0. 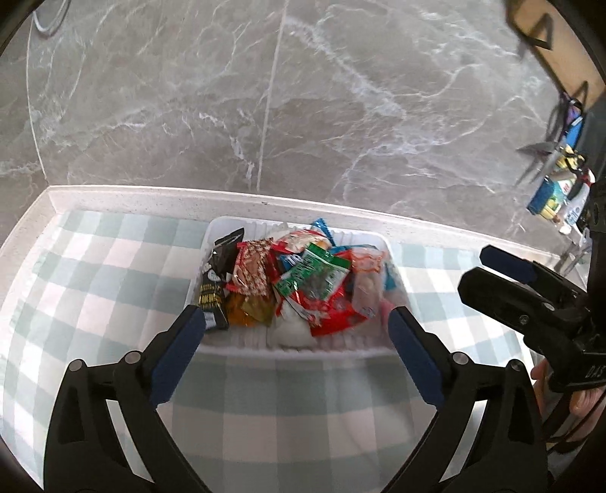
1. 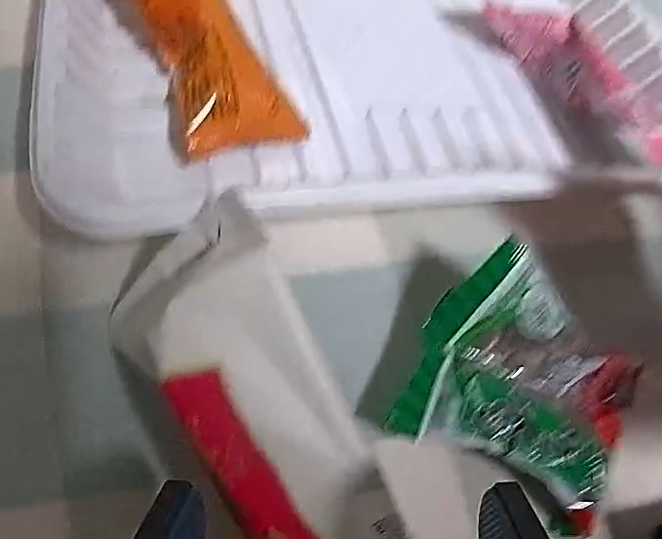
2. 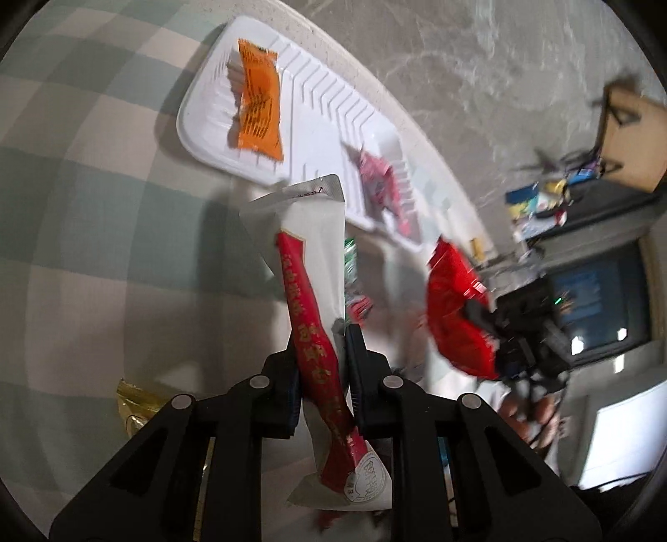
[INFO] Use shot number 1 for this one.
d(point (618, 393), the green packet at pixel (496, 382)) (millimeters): 49
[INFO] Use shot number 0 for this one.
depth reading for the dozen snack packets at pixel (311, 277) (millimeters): 243
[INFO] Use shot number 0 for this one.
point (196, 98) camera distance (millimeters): 223
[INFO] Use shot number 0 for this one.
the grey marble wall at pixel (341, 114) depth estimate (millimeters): 249
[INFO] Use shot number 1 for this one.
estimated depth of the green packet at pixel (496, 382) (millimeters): 159
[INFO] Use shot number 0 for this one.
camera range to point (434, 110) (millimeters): 233
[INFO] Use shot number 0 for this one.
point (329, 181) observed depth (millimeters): 320
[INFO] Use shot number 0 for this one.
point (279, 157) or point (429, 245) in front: point (279, 157)
